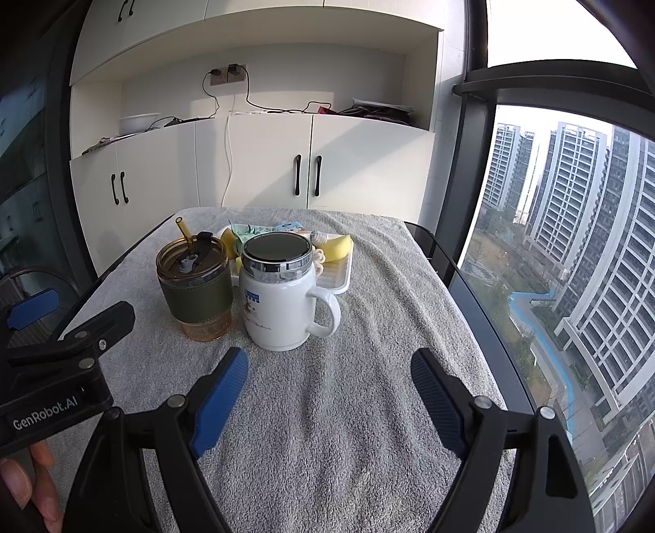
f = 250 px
The point at 252,452 or the point at 419,150, farther from camera? the point at 419,150
Camera-wise, the point at 256,279 or the point at 401,93, which is closer? the point at 256,279
How much distance separates the camera from the point at 298,417? 221 mm
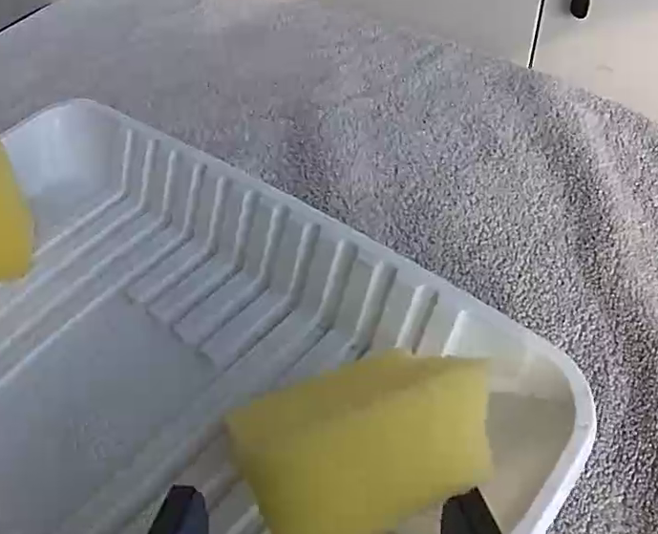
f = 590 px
The point at 176,328 or the point at 18,15, farther from camera? the point at 18,15
Camera-wise, the point at 438,267 or the point at 412,487, which is closer? the point at 412,487
How much distance separates the camera from the point at 324,379? 157 mm
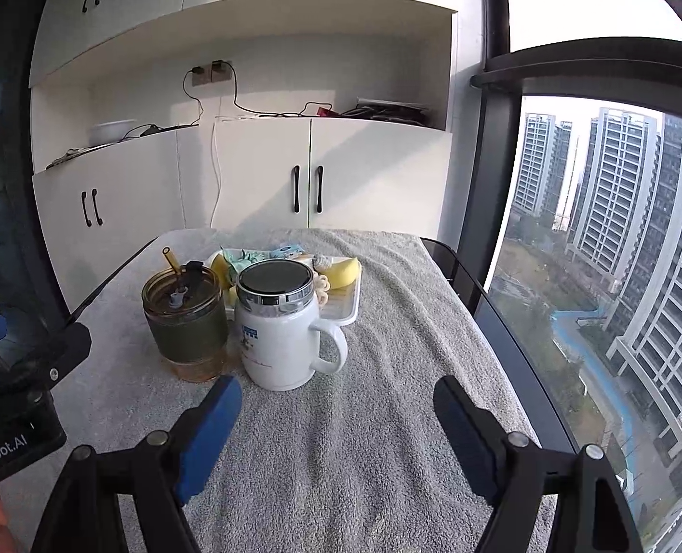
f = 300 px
The point at 312,320 or the point at 427,502, farther from camera? the point at 312,320
Camera-wise, the point at 388,191 or the point at 428,480, which is closer? the point at 428,480
How much distance separates the camera from the point at 507,399? 286 mm
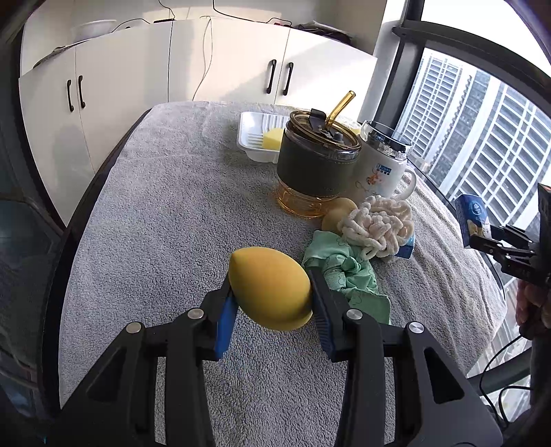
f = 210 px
The point at 280,74 or the point at 168,330, farther from camera? the point at 280,74
Camera-wise, the point at 273,379 or the point at 342,277, which is closer? the point at 273,379
How much distance separates the camera from the point at 328,148? 189 mm
